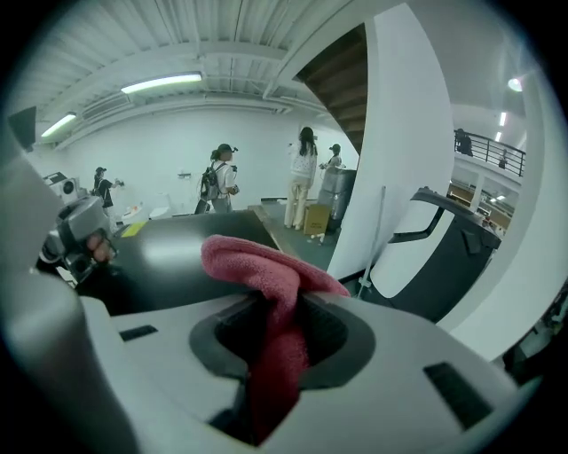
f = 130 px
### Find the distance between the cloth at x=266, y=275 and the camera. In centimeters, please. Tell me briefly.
Looks like 9 centimetres.

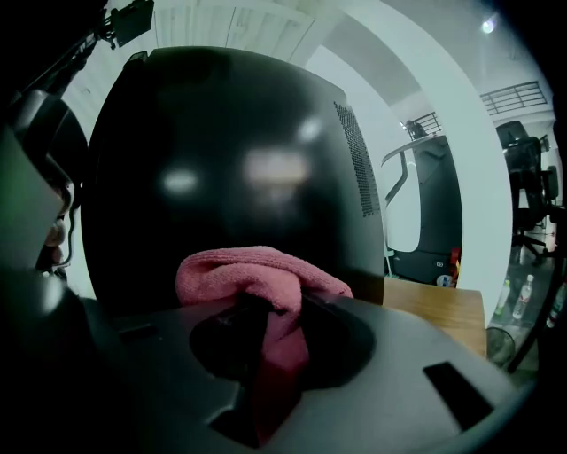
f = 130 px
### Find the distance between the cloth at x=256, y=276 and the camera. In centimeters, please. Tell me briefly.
Looks like 9 centimetres.

